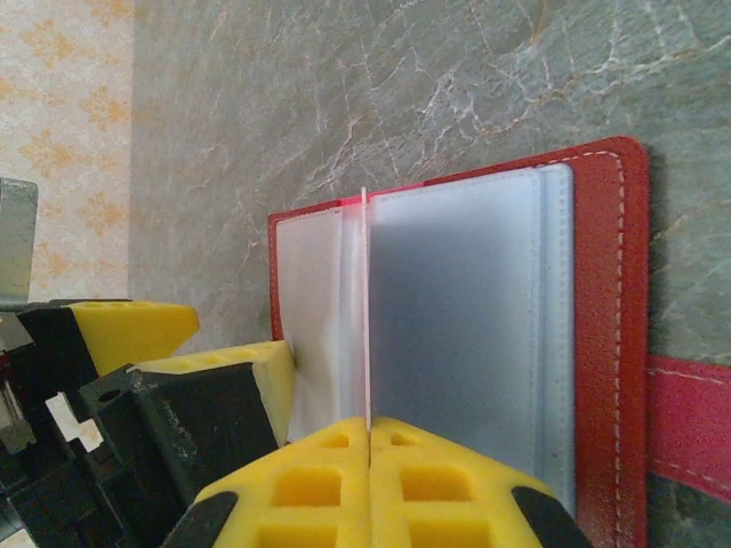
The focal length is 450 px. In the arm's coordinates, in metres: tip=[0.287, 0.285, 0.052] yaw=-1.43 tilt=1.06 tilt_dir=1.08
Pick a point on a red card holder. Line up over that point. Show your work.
Red card holder: pixel (611, 297)
Going straight down, the gripper lands at: (470, 418)
Gap right in the image ~ 0.035 m
Gap up in the image ~ 0.028 m
Image right, in the arm's axes = (cos(yaw), sin(yaw)) = (cos(-1.43), sin(-1.43)) = (0.140, -0.990)
Image up, in the arm's axes = (-sin(yaw), cos(yaw)) = (0.990, 0.140)
Move = gap right * image right + gap up * image up = 0.035 * (0.140, -0.990) + 0.028 * (0.990, 0.140) = (0.033, -0.031) m
Target = tip + move = (0.287, 0.285) + (0.033, -0.031) = (0.320, 0.254) m
Length of the move = sqrt(0.033**2 + (-0.031)**2) = 0.045 m
Already lined up (within 0.02 m)? 0.045 >= 0.02, so no
